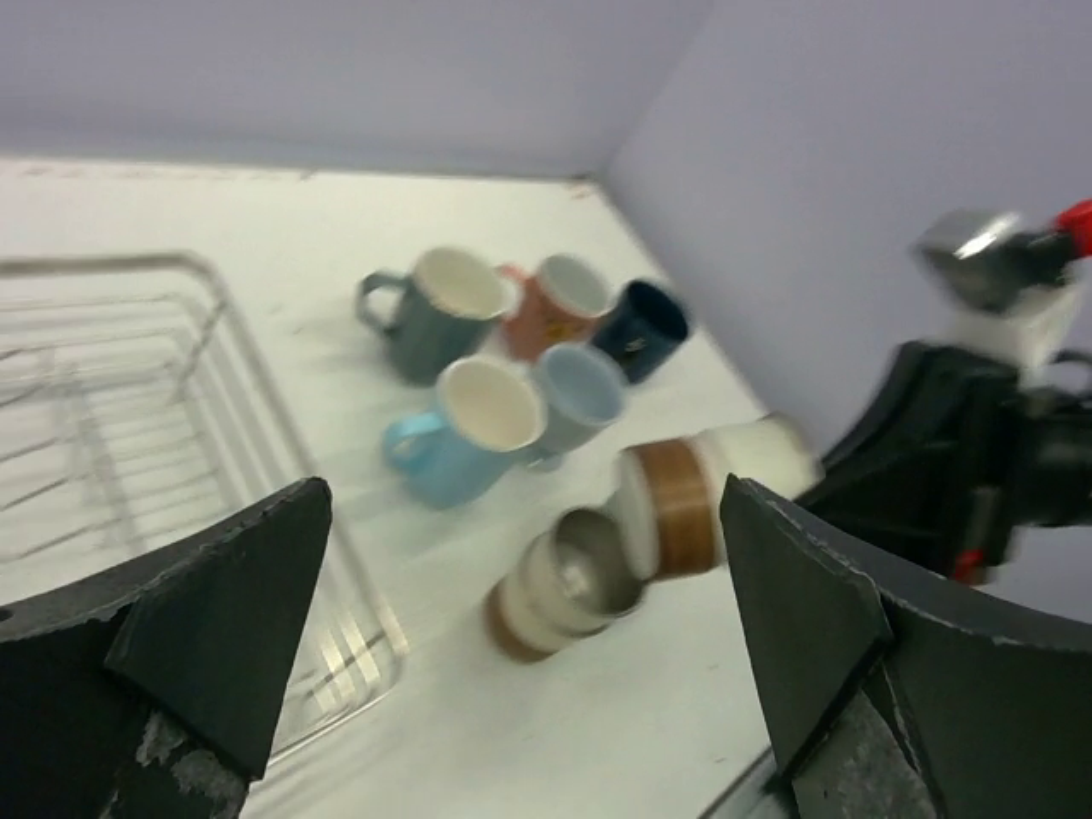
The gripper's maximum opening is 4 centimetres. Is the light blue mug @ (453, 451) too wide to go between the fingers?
yep
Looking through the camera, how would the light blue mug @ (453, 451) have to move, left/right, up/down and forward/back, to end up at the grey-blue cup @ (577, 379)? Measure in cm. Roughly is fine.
right by 9 centimetres, up by 6 centimetres and forward by 13 centimetres
